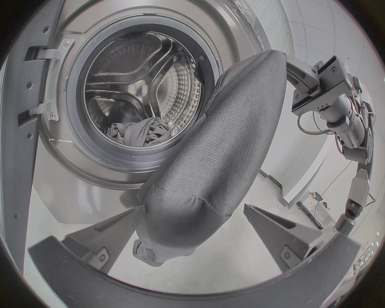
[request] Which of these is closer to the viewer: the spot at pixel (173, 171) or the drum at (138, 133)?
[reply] The spot at pixel (173, 171).
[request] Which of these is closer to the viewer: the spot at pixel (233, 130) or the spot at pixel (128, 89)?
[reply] The spot at pixel (233, 130).
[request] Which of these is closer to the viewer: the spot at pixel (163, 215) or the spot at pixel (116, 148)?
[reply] The spot at pixel (163, 215).
